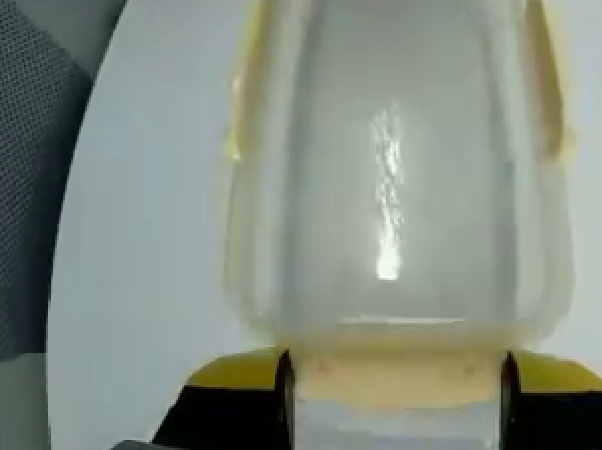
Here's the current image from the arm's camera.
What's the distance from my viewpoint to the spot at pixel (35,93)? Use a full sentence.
The distance between the lens and the spot at pixel (35,93) is 26.3 cm.
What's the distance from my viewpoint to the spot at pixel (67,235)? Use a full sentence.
The distance between the lens and the spot at pixel (67,235) is 24.2 cm.
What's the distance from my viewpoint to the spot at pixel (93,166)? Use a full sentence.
The distance between the lens and the spot at pixel (93,166) is 24.7 cm.
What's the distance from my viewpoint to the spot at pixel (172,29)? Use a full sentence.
The distance between the lens and the spot at pixel (172,29) is 25.6 cm.
